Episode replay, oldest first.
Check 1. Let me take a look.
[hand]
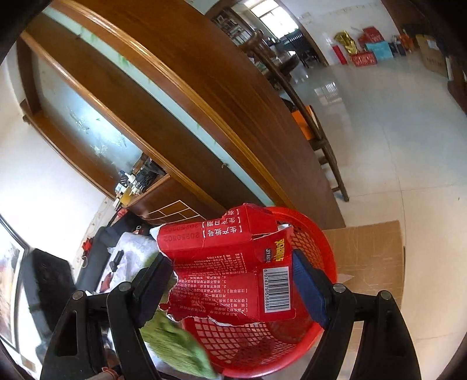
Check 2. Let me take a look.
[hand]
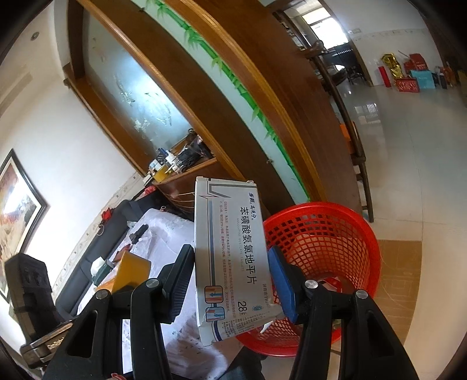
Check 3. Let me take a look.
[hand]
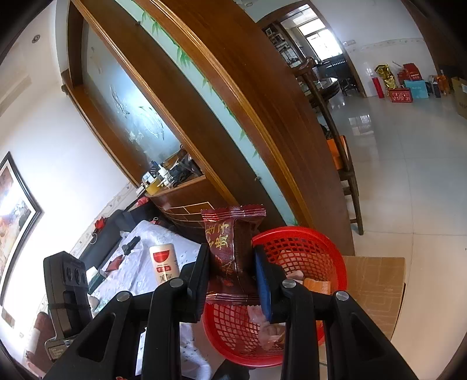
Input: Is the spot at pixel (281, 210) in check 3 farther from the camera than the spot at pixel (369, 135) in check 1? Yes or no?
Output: No.
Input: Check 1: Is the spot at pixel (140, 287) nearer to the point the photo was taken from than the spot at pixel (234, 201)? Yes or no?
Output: Yes.
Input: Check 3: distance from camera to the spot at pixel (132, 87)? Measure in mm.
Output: 661
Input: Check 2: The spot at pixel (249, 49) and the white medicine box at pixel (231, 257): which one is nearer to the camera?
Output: white medicine box at pixel (231, 257)
